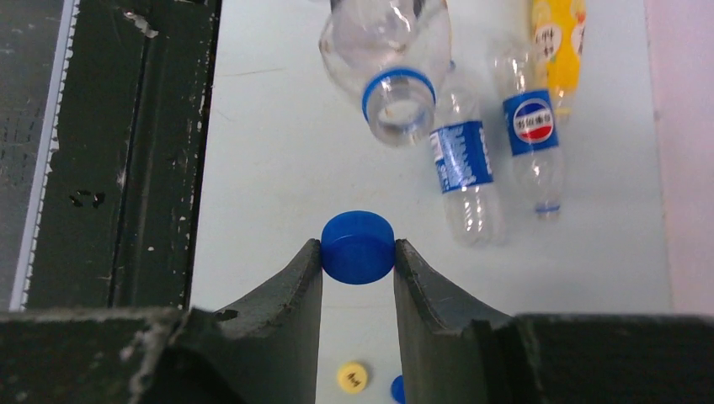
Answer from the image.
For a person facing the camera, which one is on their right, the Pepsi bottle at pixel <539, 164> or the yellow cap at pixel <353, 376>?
the yellow cap
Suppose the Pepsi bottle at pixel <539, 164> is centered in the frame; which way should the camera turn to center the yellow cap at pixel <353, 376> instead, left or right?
left
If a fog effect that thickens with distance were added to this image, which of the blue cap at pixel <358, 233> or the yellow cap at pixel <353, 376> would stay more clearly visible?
the blue cap
